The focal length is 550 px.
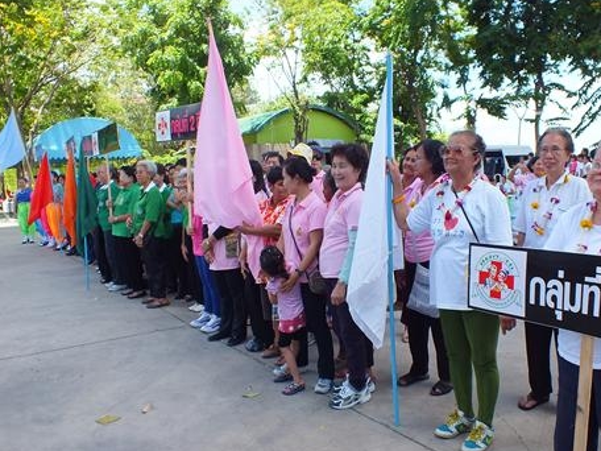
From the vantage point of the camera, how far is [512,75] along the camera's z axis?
1753cm

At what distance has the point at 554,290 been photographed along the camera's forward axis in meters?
2.31

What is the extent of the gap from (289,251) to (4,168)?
10742mm

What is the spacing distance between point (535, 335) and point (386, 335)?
1905mm

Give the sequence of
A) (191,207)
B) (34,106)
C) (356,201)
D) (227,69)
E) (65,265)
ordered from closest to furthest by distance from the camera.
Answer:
(356,201) < (191,207) < (65,265) < (227,69) < (34,106)

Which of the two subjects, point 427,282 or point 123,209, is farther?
point 123,209

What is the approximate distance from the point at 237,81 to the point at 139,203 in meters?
13.2

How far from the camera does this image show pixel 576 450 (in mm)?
2337

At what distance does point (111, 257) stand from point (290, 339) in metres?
4.81

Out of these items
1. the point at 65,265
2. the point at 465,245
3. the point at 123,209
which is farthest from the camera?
the point at 65,265

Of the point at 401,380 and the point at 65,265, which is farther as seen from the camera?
the point at 65,265

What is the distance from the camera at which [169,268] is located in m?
7.50

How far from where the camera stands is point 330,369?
4105 millimetres

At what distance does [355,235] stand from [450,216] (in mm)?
693

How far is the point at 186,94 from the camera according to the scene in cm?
1858

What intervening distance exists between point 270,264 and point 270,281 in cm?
22

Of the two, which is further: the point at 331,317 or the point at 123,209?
the point at 123,209

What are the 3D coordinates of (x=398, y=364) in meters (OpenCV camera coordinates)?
(0.82, 1.17, 4.58)

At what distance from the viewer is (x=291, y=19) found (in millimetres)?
18323

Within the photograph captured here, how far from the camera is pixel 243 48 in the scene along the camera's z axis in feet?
60.8

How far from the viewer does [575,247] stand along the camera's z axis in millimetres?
2402

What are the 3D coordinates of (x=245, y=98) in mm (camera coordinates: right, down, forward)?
(-4122, -9639, 42354)

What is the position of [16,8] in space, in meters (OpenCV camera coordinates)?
(-9.80, -7.49, 19.73)
